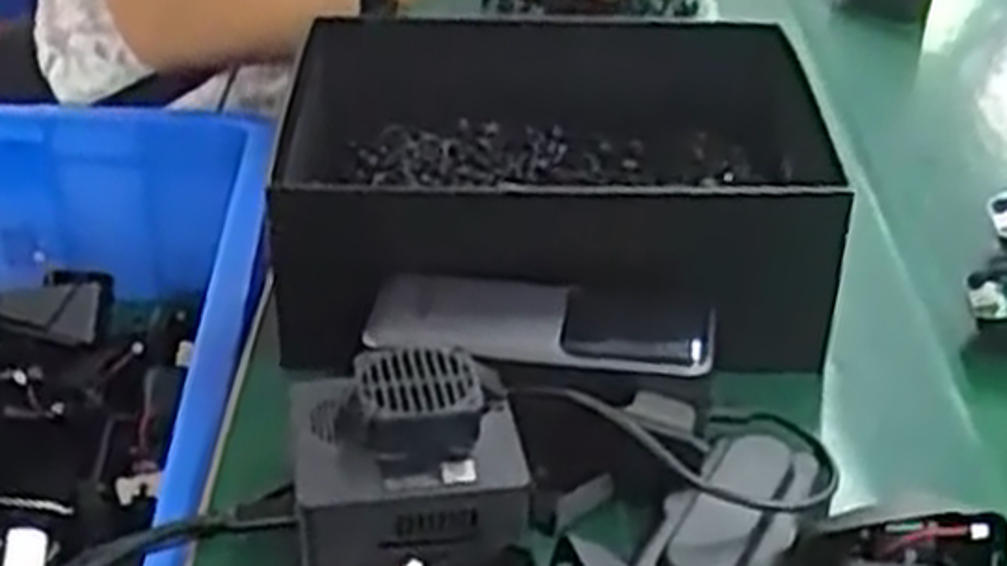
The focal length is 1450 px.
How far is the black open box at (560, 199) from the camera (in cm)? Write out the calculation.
Edge pixels: (268, 192), (853, 192)
Physical size ≈ 26.5 cm
Size in pixels = 853 − 268 = 585 px
Depth = focal length × physical size ÷ size in pixels = 1450 × 26.5 ÷ 585 = 65.7 cm
